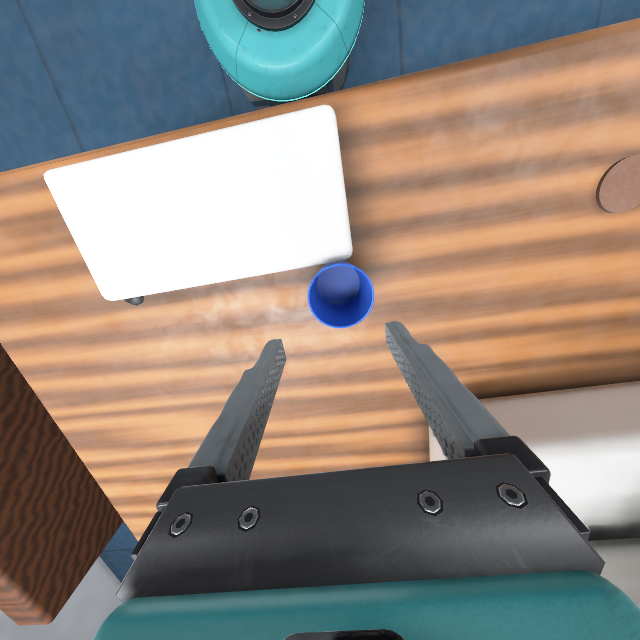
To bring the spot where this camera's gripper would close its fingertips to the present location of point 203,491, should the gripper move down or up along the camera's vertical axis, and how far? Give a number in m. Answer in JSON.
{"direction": "down", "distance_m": 0.026}

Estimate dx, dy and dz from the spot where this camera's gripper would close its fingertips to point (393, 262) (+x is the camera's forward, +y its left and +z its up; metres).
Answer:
(0.137, -0.083, 0.088)

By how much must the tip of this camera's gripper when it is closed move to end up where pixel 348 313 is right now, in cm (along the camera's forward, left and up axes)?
(11.6, -2.4, 2.3)

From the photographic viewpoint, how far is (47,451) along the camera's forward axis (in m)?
0.782

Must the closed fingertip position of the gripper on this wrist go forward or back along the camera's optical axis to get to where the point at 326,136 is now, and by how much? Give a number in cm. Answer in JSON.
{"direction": "forward", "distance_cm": 5.2}

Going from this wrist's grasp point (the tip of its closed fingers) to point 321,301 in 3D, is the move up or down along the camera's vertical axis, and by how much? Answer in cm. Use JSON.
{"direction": "up", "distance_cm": 3.8}

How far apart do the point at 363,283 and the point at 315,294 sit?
5.8cm

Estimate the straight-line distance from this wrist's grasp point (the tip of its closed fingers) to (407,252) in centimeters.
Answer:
19.3

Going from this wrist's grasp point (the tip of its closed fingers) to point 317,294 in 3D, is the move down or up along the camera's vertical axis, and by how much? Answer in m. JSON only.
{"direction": "up", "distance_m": 0.047}

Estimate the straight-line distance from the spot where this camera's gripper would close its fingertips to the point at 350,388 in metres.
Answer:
0.227

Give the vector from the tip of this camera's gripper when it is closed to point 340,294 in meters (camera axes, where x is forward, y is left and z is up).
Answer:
(0.145, -0.017, 0.048)

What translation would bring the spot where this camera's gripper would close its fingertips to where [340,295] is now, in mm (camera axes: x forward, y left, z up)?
(145, -17, 47)

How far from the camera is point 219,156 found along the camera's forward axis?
0.228m

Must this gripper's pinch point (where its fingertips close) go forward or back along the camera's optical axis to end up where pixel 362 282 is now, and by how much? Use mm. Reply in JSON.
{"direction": "forward", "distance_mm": 119}

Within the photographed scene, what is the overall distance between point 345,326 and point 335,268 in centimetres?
8.4

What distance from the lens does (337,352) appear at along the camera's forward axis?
13.84 inches

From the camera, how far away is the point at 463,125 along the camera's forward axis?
25.4 cm

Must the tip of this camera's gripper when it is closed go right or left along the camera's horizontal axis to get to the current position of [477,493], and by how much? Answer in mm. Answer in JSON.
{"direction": "right", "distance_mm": 21}

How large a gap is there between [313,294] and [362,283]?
0.201 ft

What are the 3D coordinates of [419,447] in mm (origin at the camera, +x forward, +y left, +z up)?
(409, -169, -216)
